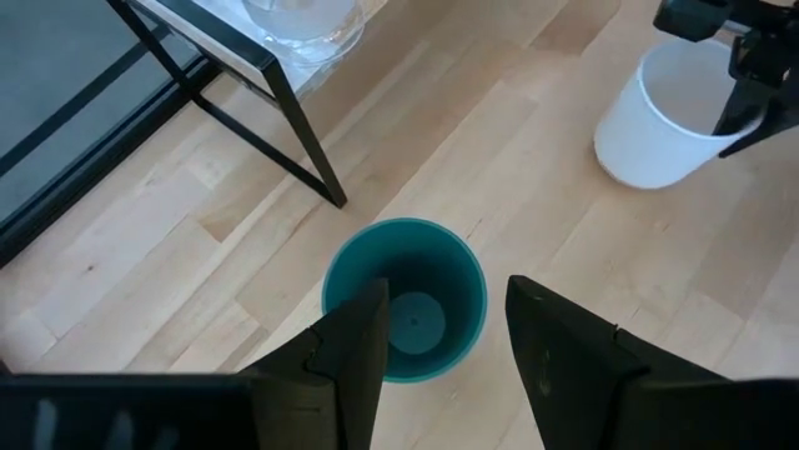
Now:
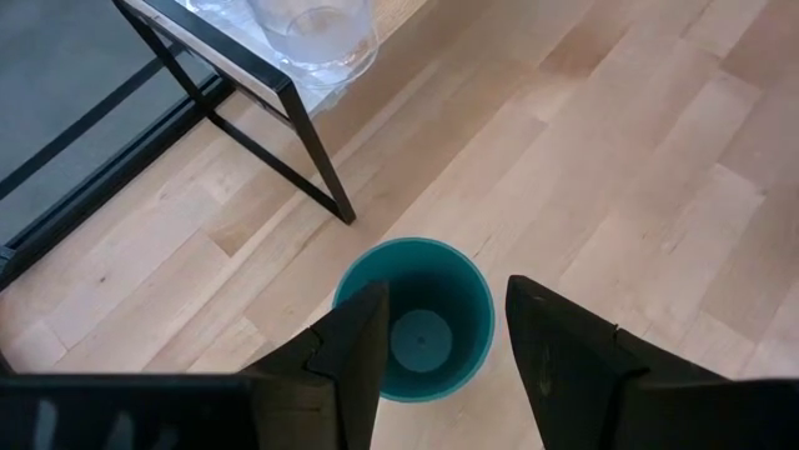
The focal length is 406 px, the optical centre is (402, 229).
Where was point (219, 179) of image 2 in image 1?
[206, 163]
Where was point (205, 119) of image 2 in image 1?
[190, 102]
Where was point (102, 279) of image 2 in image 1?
[90, 267]
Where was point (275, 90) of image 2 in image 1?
[259, 68]
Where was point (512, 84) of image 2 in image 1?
[504, 63]
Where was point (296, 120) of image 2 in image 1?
[282, 99]
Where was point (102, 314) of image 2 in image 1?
[92, 303]
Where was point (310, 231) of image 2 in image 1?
[301, 215]
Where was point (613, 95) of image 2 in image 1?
[606, 73]
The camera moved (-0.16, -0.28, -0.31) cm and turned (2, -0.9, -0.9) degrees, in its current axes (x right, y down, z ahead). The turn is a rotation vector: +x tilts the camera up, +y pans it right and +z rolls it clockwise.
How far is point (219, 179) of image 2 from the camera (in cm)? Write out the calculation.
Same point in image 1: (206, 163)
Lens distortion: small
With the camera's turn undone = (206, 163) rotated by (-2, 0.9, 0.9) degrees = (216, 175)
Disparity in y = 175 - 179 = -4 px, too small to triangulate
Depth by eye ~ 39.7 cm
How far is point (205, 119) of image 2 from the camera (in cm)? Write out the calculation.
Same point in image 1: (190, 102)
Lens distortion: small
With the camera's turn undone = (190, 102) rotated by (-2, 0.9, 0.9) degrees = (202, 115)
Disparity in y = 115 - 119 = -4 px, too small to triangulate
Depth by eye ~ 42.6 cm
